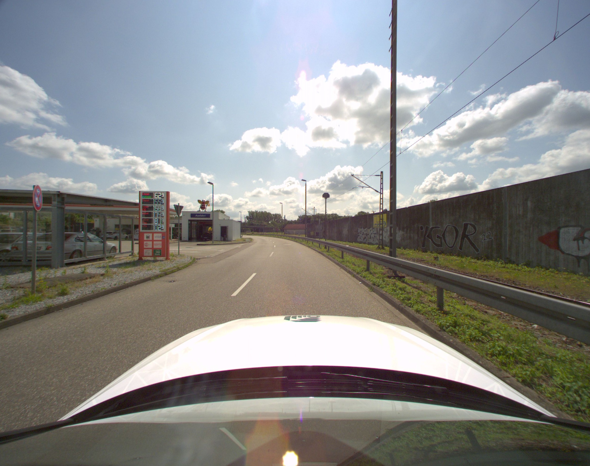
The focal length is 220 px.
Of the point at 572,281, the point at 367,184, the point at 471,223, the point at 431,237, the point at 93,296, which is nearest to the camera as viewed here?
the point at 93,296

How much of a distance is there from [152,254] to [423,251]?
19.1m

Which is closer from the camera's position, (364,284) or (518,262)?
(364,284)

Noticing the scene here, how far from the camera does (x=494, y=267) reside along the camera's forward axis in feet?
33.0

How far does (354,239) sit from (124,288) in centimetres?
3038

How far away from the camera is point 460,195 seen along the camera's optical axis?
14505 millimetres

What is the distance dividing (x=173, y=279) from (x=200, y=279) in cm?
113

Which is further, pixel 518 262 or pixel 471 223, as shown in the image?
pixel 471 223

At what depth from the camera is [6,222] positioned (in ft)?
161

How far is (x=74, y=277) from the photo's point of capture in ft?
21.4

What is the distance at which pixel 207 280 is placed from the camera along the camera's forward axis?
728 centimetres

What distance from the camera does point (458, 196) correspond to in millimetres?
14828

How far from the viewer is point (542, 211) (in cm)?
986

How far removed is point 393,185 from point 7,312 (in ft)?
31.6

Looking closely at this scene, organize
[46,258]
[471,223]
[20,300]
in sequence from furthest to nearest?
[471,223] > [46,258] > [20,300]

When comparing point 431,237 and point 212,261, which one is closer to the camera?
point 212,261

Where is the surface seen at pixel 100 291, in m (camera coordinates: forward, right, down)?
(5.77, -5.18, 1.55)

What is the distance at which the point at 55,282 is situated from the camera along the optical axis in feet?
18.9

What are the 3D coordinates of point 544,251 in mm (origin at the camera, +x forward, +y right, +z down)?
(9855, 10943, 864)

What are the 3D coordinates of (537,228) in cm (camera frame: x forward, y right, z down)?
(1011, 1090, -16)

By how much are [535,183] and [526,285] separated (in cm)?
615

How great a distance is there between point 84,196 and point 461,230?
2050 cm

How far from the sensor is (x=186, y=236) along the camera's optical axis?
33.3 meters
